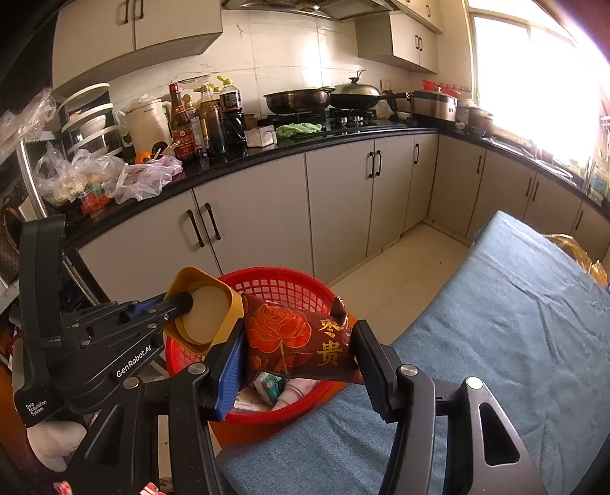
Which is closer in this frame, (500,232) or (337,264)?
(500,232)

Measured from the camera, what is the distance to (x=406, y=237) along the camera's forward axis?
5.008 ft

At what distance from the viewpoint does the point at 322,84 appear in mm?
1134

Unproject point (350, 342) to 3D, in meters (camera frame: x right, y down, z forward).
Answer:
(0.023, 0.037, 0.102)

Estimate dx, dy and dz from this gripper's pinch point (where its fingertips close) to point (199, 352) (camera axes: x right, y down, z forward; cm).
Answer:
(-8.2, 3.5, 3.8)

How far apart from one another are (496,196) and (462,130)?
60.1cm

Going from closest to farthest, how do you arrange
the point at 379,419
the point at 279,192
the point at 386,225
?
the point at 379,419, the point at 279,192, the point at 386,225

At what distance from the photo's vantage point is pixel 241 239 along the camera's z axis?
76.3 cm

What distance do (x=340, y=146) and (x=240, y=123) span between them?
1.248 feet

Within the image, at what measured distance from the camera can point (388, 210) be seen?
123.2 centimetres

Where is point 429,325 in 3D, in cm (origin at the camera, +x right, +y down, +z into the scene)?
(14.2, 6.9, 22.5)

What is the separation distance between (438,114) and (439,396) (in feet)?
5.56

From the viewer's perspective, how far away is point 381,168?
1.02 meters

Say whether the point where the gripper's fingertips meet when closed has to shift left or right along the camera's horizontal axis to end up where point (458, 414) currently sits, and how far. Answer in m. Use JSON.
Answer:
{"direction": "right", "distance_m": 0.052}

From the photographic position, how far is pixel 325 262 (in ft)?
3.67

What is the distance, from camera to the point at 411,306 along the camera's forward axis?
1.09 meters

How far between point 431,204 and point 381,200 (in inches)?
27.68

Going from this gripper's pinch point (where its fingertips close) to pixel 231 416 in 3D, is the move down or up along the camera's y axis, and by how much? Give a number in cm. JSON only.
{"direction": "down", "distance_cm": 9.7}

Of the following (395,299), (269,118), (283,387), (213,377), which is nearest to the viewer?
(213,377)

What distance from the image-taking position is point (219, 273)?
775mm

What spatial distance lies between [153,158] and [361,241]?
1.03m

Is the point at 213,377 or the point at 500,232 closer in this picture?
the point at 213,377

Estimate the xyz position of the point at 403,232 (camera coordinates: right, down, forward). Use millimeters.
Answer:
(698, -208, 1479)

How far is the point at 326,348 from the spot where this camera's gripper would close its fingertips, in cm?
3.4

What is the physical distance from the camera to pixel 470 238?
53.51 inches

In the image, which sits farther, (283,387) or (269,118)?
(269,118)

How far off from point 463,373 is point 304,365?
19.3 cm
